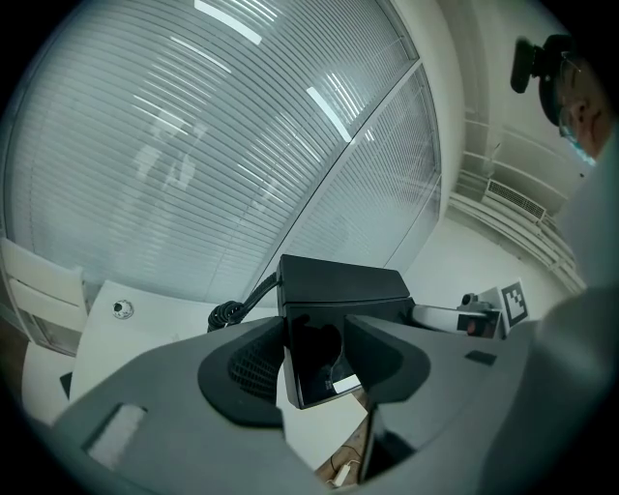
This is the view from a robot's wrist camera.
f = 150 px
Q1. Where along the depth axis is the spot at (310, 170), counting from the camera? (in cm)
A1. ~48 cm.

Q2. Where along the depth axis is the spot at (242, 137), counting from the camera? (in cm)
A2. ~31 cm.

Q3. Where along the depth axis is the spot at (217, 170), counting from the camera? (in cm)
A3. ~32 cm.

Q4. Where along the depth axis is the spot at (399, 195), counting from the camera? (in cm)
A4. ~86 cm.

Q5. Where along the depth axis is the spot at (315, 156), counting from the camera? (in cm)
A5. ~46 cm.

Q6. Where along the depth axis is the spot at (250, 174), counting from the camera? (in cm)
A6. ~38 cm.

